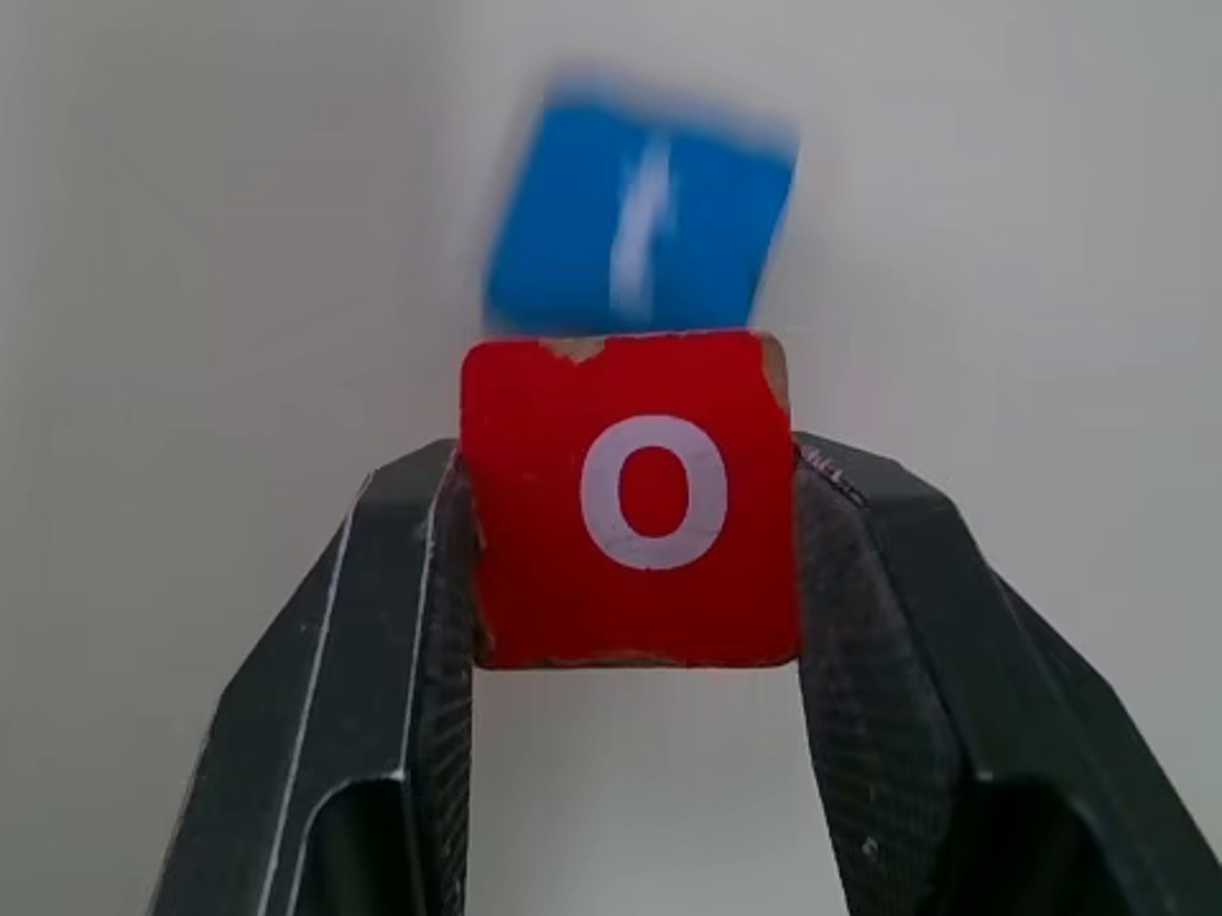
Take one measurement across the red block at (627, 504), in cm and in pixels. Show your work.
Physical span: about 3.0 cm
Endpoints: (623, 337), (632, 661)
Span in pixels = sqrt((632 - 623)^2 + (661 - 337)^2) = 324 px
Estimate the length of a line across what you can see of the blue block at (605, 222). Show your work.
Physical span: about 3.0 cm
Endpoints: (513, 198), (762, 263)
Span in pixels = sqrt((762 - 513)^2 + (263 - 198)^2) = 257 px
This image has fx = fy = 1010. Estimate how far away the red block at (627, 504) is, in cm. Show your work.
Distance from the camera = focal length * physical span / span in pixels = 1010 * 3.0 / 324 = 9.4 cm
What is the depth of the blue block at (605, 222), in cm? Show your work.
Distance from the camera = focal length * physical span / span in pixels = 1010 * 3.0 / 257 = 11.8 cm
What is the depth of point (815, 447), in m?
0.094
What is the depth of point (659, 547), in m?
0.093
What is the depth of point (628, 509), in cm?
9.4
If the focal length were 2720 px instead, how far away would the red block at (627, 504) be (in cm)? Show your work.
Distance from the camera = focal length * physical span / span in pixels = 2720 * 3.0 / 324 = 25.2 cm
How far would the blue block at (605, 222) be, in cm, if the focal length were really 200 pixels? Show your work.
Distance from the camera = focal length * physical span / span in pixels = 200 * 3.0 / 257 = 2.3 cm
